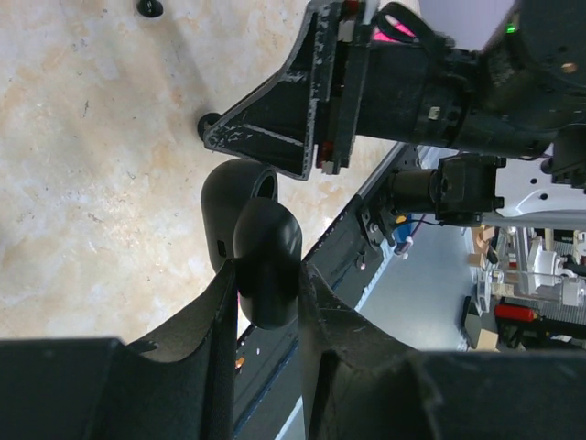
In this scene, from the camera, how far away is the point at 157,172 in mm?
286

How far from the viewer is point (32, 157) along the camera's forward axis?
22.0 centimetres

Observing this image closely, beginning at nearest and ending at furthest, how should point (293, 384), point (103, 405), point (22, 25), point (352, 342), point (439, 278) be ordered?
point (103, 405) < point (352, 342) < point (22, 25) < point (293, 384) < point (439, 278)

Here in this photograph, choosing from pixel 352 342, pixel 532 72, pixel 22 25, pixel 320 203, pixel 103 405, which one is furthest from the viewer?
pixel 320 203

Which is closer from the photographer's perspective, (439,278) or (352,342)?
(352,342)

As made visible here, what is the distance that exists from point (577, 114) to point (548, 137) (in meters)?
0.047

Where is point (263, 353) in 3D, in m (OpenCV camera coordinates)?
(-0.030, 0.130, 0.386)

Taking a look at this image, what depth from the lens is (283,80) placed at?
0.226 meters

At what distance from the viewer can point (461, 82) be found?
218 mm

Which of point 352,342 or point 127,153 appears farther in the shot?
point 127,153

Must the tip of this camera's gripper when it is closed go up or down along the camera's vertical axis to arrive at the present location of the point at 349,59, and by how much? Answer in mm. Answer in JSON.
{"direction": "up", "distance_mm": 103}

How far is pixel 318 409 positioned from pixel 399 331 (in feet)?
1.900

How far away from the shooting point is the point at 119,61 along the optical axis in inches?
10.18

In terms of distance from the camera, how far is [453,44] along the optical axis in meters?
0.227

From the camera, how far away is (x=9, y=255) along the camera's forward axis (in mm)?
213

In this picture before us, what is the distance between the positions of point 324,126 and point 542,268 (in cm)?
136.7

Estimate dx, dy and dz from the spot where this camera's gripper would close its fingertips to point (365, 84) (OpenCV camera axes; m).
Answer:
(0.049, -0.095, 0.074)

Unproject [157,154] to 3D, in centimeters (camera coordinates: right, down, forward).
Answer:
(-10.0, -4.8, 28.6)

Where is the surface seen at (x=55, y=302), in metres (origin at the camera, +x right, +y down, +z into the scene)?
(-0.147, 0.051, 0.234)

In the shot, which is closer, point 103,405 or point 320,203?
point 103,405

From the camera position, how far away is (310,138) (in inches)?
9.25

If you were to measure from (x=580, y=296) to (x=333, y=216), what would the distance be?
0.790 meters

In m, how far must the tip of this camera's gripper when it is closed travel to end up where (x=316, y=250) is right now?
0.303

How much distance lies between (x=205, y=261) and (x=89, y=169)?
119mm

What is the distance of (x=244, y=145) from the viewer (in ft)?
0.865

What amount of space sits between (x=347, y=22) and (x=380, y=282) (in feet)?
1.415

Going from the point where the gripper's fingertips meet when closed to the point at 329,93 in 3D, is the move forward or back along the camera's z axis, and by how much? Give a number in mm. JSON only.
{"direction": "forward", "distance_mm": 72}
